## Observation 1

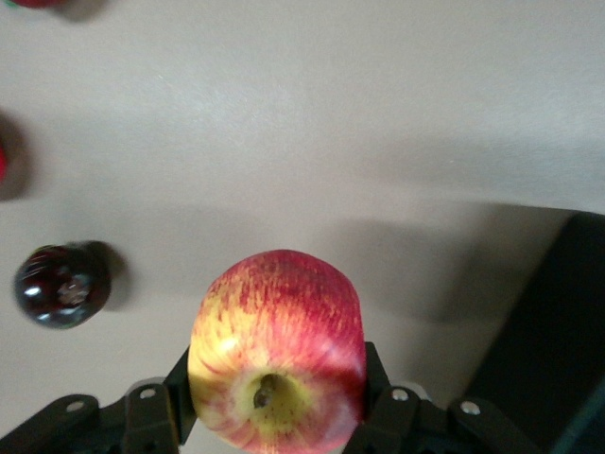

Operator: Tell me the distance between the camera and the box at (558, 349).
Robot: About 21.0 cm from the camera.
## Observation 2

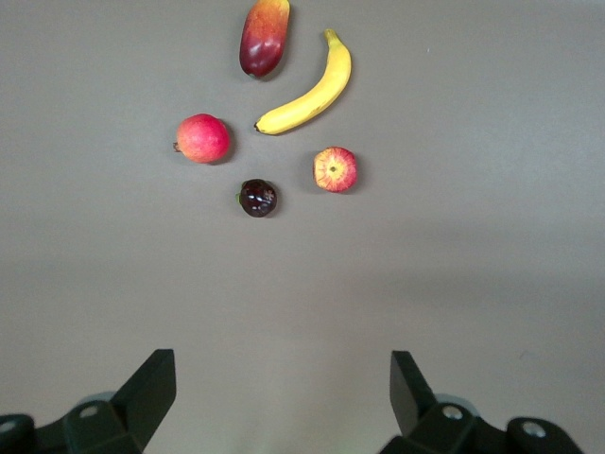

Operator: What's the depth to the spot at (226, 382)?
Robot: 67.5 cm or so.
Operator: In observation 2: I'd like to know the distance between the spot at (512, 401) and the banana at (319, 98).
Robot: approx 60.8 cm
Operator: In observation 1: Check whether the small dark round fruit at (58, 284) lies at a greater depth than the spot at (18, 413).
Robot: no
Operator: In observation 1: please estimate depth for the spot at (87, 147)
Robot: Somewhere near 27.3 cm.
